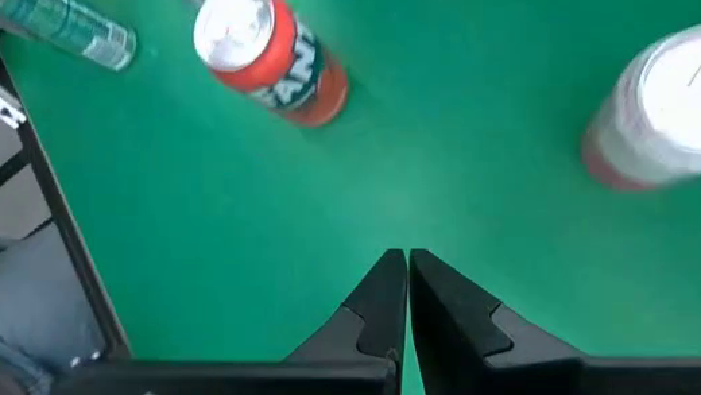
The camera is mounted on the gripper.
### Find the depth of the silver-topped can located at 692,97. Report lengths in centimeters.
Relative to the camera, the silver-topped can located at 692,97 sits at a depth of 18.5cm.

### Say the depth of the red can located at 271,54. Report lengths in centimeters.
Relative to the camera, the red can located at 271,54 sits at a depth of 26.0cm.

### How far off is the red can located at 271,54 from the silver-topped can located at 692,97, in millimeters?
Going straight from the silver-topped can located at 692,97 to the red can located at 271,54 covers 216mm.

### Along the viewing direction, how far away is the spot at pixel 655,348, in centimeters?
From the lens, the spot at pixel 655,348 is about 28.0cm away.

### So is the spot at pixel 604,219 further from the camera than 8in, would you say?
yes

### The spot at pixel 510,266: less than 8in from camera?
no

